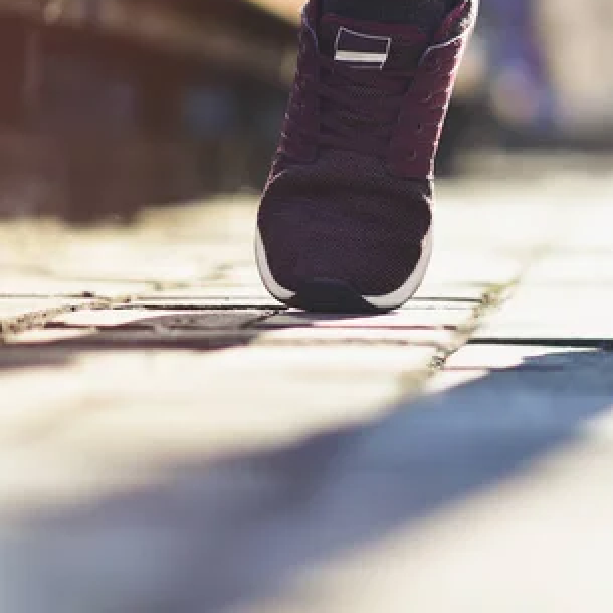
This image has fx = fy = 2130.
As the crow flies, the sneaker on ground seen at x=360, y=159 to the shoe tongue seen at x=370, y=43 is 0.07 metres.
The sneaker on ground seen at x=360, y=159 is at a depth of 1.32 metres.
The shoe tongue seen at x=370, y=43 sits 1.31 metres from the camera.
